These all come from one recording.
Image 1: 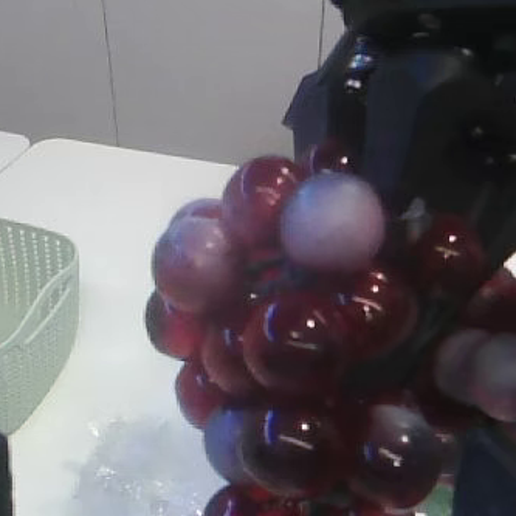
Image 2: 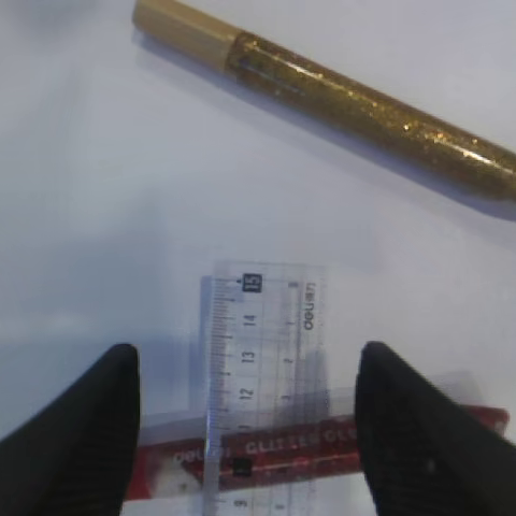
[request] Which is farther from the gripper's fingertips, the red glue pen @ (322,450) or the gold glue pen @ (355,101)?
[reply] gold glue pen
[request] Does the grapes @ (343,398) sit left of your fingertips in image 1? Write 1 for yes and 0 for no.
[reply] 0
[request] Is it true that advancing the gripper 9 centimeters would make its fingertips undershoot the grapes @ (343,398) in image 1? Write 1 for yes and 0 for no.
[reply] 0
